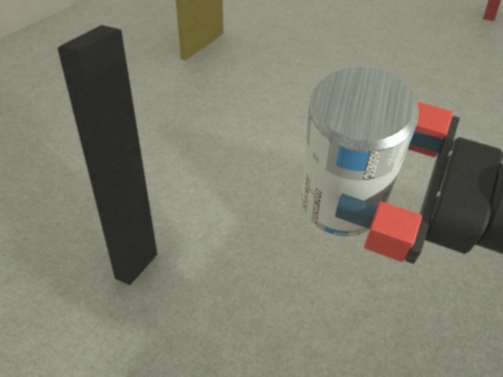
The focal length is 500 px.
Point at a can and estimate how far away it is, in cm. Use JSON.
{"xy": [354, 142], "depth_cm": 28.9}
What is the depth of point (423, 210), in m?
0.321
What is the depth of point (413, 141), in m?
0.363
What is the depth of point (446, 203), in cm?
30.8
